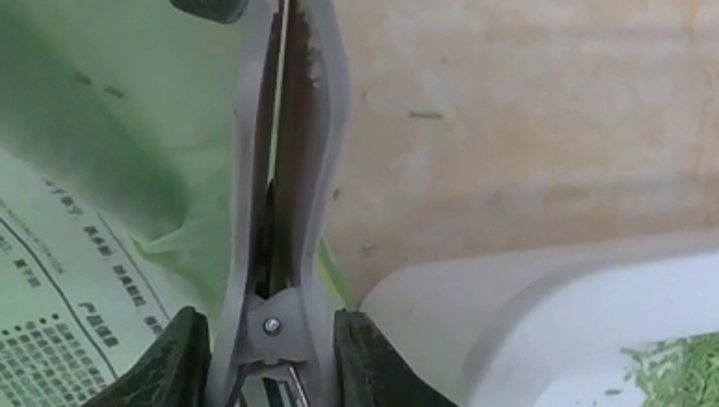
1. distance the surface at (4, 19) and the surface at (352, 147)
~169 millimetres
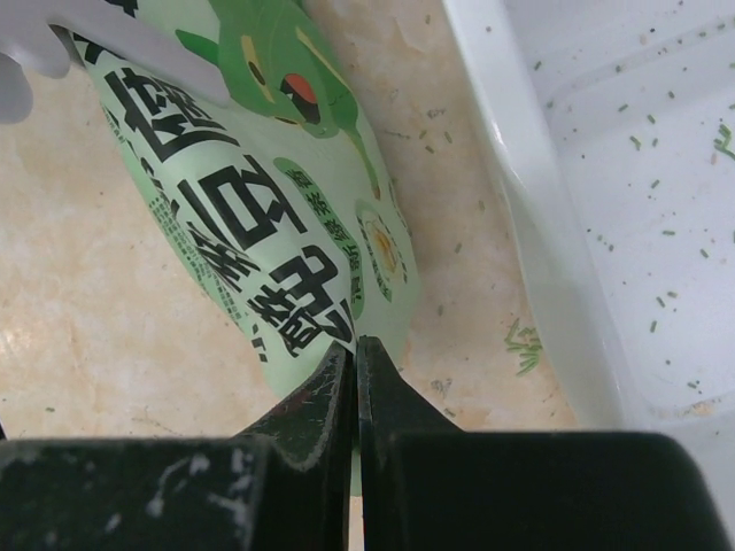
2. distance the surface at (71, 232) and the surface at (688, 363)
~363 millimetres
